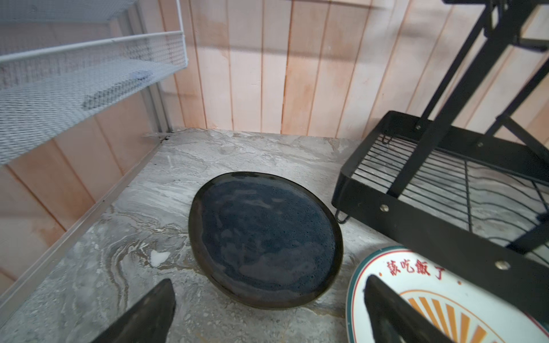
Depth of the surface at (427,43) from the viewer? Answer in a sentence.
It's about 37 centimeters away.
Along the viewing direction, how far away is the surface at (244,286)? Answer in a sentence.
It's roughly 18 centimeters from the lens.
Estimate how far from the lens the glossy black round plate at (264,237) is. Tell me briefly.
23 centimeters from the camera.
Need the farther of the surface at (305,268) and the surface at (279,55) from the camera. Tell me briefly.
The surface at (279,55), by depth.
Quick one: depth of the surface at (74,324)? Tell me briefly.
17 centimeters.
